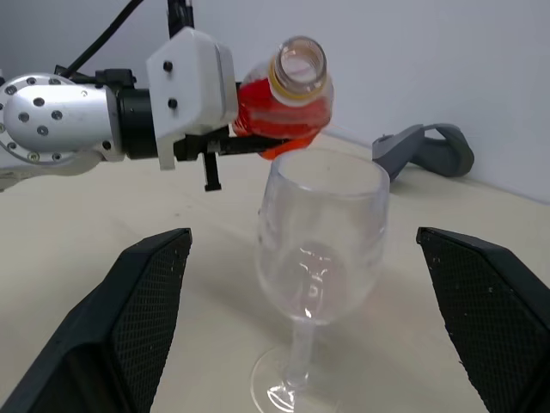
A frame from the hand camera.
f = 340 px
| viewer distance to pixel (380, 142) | 0.507 meters |
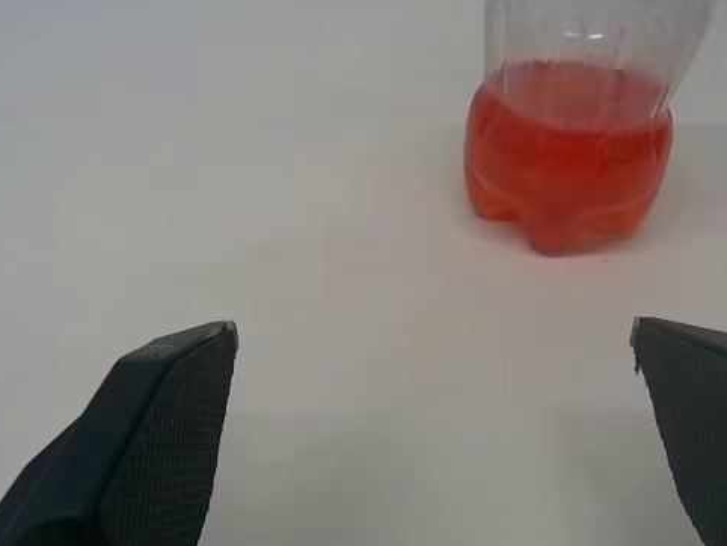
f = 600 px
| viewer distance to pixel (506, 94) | 0.176 meters |
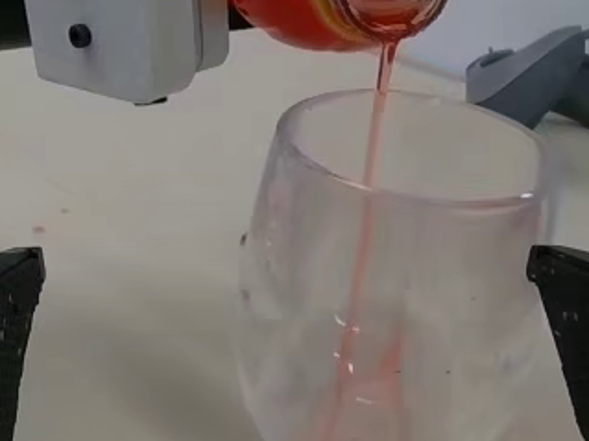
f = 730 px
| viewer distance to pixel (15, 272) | 0.090 meters |
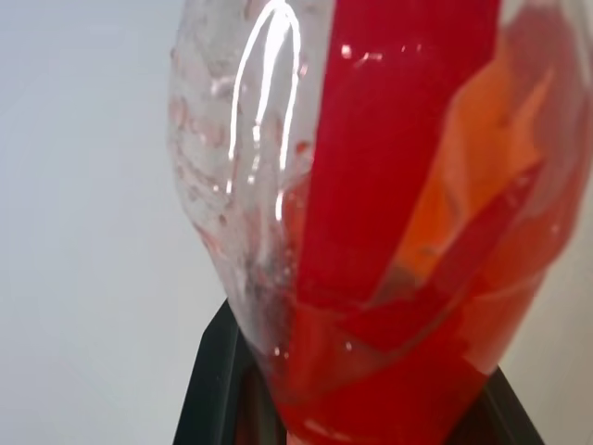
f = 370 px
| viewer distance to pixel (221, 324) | 0.071 meters |
